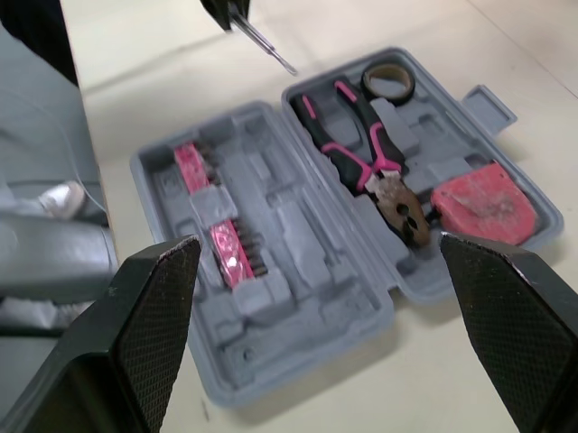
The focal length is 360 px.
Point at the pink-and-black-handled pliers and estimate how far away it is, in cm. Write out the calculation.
Location: (377, 179)
Endpoints: (342, 182), (396, 148)
Span in the image = √((396 - 342)² + (182 - 148)²) = 64 px
Physical span ≈ 4.7 cm
Depth = focal length · physical span / span in the image = 360 · 4.7 / 64 = 26.4 cm
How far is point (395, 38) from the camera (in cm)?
34.0
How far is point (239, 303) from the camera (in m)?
0.216
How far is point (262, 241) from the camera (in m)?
0.240
